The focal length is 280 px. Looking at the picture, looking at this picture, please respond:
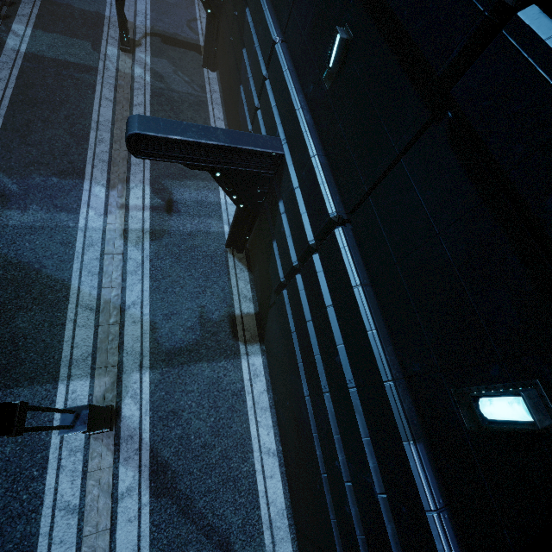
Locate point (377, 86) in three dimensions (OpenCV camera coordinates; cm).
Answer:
(155, -290, 423)

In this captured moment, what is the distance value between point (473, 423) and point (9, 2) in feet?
76.5

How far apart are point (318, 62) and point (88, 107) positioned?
1127 cm

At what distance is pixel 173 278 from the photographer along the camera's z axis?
9.77m

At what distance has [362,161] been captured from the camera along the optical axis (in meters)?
4.59

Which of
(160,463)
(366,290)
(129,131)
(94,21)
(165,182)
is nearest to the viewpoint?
(366,290)

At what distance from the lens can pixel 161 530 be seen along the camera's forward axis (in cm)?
682

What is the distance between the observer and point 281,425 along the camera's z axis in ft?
27.4

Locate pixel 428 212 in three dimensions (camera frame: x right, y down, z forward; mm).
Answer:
(1913, -797, 3469)

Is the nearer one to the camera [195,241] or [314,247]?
[314,247]

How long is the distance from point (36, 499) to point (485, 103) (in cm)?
1083

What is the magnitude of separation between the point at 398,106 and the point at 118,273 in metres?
9.08

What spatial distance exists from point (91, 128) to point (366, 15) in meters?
11.7

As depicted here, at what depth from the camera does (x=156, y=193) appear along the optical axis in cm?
1109

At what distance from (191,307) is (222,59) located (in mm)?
14171

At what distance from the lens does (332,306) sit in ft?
17.5

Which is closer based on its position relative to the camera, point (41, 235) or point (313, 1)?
point (313, 1)

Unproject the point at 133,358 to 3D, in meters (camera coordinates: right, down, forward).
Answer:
(-4.27, 2.47, 8.27)

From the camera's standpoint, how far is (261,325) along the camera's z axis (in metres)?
9.90

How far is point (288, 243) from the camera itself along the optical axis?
700 centimetres

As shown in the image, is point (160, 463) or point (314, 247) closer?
point (314, 247)

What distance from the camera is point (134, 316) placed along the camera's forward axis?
8.79m

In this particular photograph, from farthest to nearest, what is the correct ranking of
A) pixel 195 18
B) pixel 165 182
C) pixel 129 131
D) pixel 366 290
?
1. pixel 195 18
2. pixel 165 182
3. pixel 129 131
4. pixel 366 290
